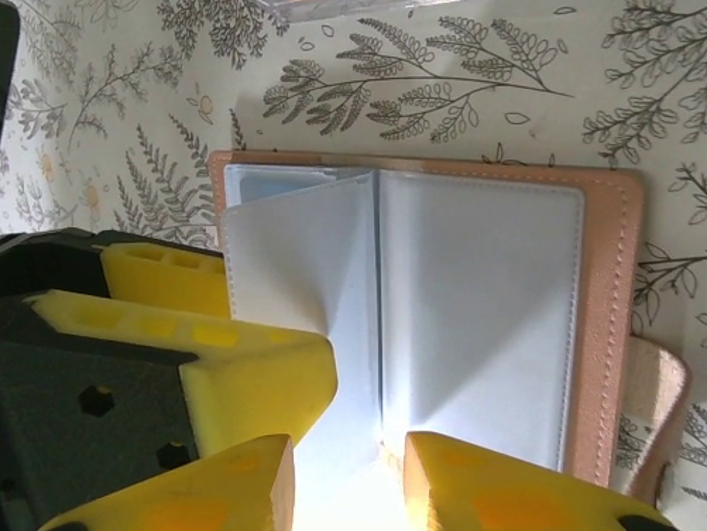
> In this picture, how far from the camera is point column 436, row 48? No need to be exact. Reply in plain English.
In this image, the depth of point column 436, row 48 is roughly 6 in.
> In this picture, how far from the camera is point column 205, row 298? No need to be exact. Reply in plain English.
In this image, the depth of point column 205, row 298 is roughly 6 in.
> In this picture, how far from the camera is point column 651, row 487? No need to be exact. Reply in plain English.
In this image, the depth of point column 651, row 487 is roughly 6 in.
